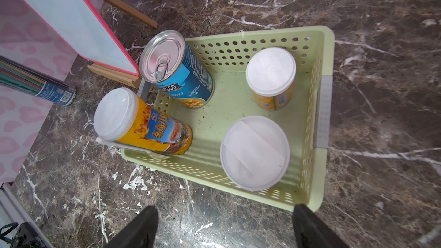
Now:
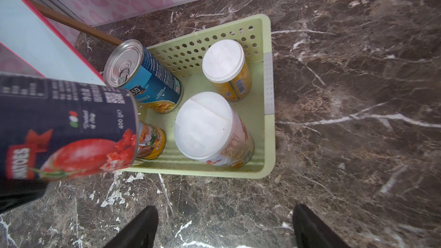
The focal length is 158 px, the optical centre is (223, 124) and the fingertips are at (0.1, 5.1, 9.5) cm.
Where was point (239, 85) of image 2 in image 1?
[281, 98]
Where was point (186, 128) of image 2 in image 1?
[234, 151]
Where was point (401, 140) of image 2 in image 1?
out of view
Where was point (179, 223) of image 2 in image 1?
[199, 222]
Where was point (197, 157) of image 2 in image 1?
[243, 185]
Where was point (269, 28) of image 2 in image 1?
[331, 45]
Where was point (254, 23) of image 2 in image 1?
[314, 35]
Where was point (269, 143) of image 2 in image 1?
[318, 179]
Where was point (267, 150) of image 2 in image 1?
[315, 186]
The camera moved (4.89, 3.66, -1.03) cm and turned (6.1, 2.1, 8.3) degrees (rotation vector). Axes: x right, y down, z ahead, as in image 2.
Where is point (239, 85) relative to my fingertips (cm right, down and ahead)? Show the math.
Match in image 1: (281, 98)
Lens distortion: small
Without the rotation = (281, 98) rotated by (-6.1, -2.1, -8.3) degrees = (271, 108)
Shift in x = 271 - 239 = 32 px
Pixels from centre = 271 - 223 = 48 px
Depth = (focal length · move right - pixels from centre · move ahead) / shift = (158 · 4.89 - 48 · (-1.03)) / 32 = (772.62 - (-49.44)) / 32 = 822.06 / 32 = 25.7 cm
Right of the camera ≈ 2.7 cm
Down from the camera ≈ -6.0 cm
Offset = (right, down, depth) - fingertips = (2.7, -6.0, 25.7) - (0.1, 5.1, 9.5) = (2.6, -11.1, 16.2) cm
Between the fingers? no
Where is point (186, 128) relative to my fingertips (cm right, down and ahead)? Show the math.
Match in image 1: (234, 151)
Lens distortion: small
Without the rotation = (234, 151) rotated by (-6.1, -2.1, -8.3) degrees = (233, 167)
Shift in x = 233 - 186 = 47 px
Pixels from centre = 233 - 223 = 10 px
Depth = (focal length · move right - pixels from centre · move ahead) / shift = (158 · 4.89 - 10 · (-1.03)) / 47 = (772.62 - (-10.3)) / 47 = 782.92 / 47 = 16.7 cm
Right of the camera = (x - centre x) · depth / focal length = (186 - 223) · 16.7 / 158 = -3.9 cm
Down from the camera = (y - centre y) · depth / focal length = (128 - 124) · 16.7 / 158 = 0.4 cm
Offset = (right, down, depth) - fingertips = (-3.9, 0.4, 16.7) - (0.1, 5.1, 9.5) = (-4.0, -4.7, 7.2) cm
Between the fingers? no
